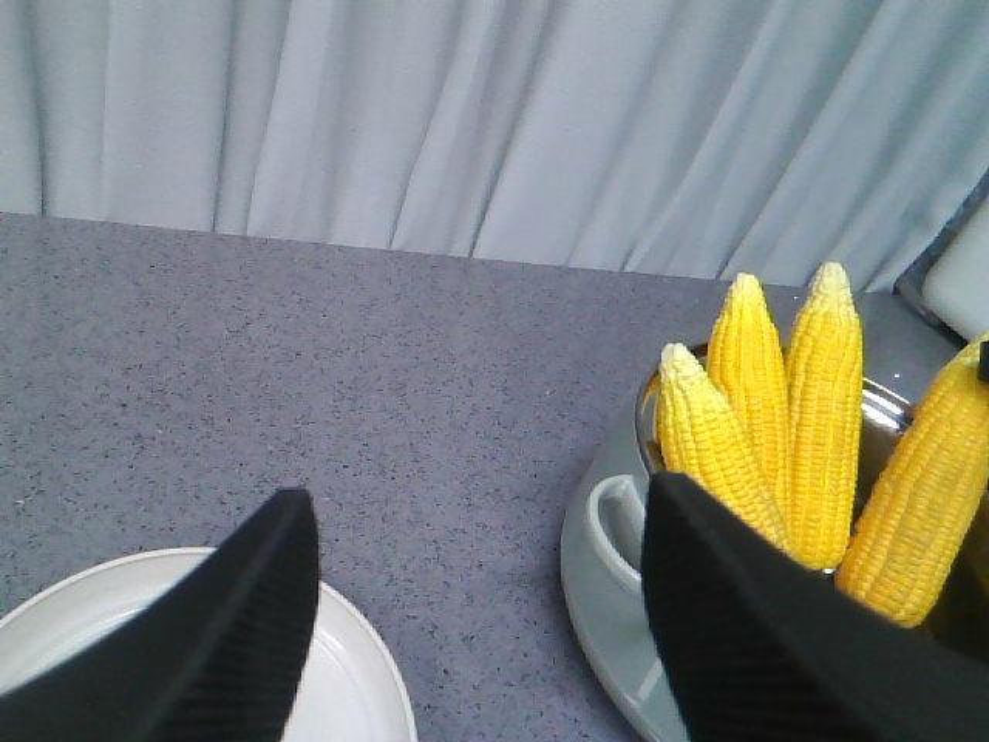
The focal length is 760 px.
Query: Is the corn located at (912, 526) sitting left or right of the cream plate located at (351, 696) in the photo?
Result: right
Query: With respect to the corn located at (912, 526), does the cream plate located at (351, 696) appear down or up in the frame?
Result: down
Query: Would the fingertips move past the corn located at (912, 526) with the gripper advancing 10 cm? (Y/N)
Result: N
